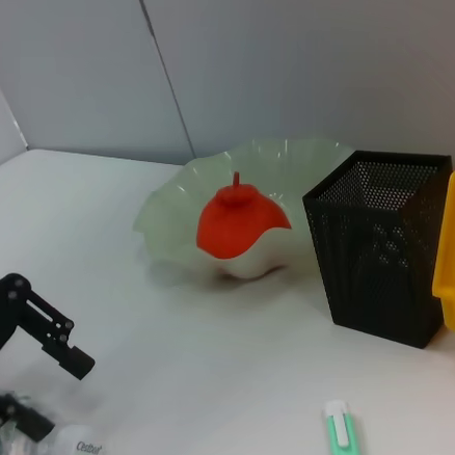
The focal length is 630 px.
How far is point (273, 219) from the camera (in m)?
0.540
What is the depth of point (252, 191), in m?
0.548
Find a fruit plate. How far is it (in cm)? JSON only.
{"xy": [284, 167], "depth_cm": 64.6}
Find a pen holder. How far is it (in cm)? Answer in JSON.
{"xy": [376, 209], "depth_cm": 38.6}
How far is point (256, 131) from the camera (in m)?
0.735
